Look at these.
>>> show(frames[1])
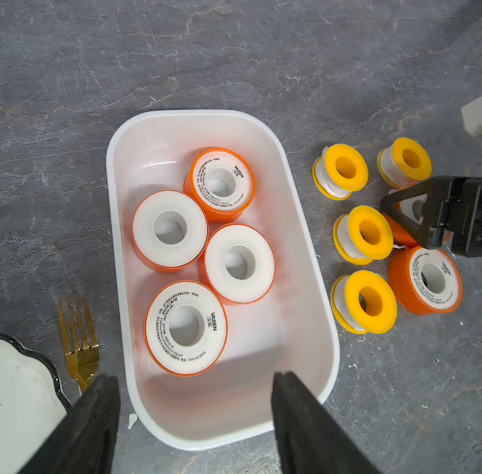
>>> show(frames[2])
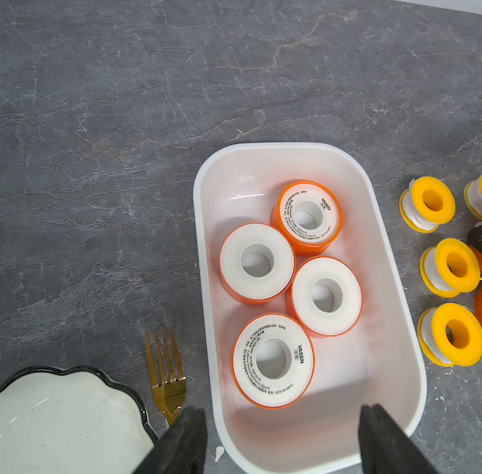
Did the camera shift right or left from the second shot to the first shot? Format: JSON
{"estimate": "right"}
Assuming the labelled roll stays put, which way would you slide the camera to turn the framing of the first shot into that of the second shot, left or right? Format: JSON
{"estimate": "left"}
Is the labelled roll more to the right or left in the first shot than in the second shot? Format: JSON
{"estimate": "left"}
